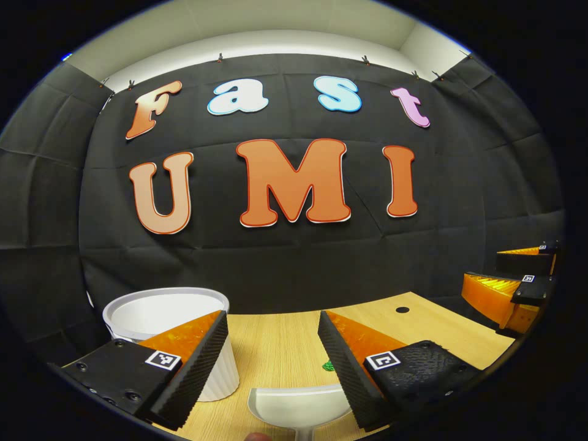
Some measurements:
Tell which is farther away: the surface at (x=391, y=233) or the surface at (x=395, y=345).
Farther: the surface at (x=391, y=233)

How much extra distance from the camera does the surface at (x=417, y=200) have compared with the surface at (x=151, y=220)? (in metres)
by 0.097 metres

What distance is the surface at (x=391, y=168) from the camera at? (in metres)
About 0.614 metres.

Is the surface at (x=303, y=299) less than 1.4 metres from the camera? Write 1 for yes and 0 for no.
1

